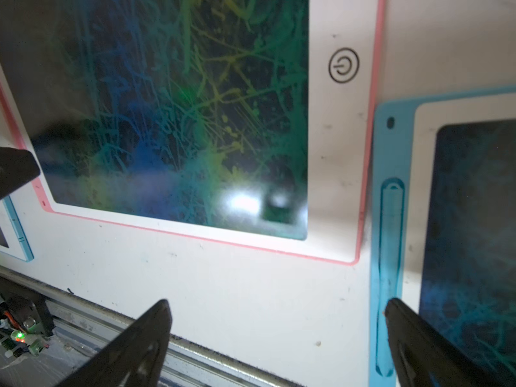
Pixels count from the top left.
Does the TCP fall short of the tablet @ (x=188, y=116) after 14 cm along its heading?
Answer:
Nope.
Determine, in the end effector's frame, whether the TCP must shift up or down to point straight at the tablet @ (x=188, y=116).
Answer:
Up.
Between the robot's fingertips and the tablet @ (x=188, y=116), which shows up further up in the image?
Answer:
The tablet @ (x=188, y=116).
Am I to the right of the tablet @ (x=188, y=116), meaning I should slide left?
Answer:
Yep.
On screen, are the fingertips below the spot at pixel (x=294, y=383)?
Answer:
Nope.
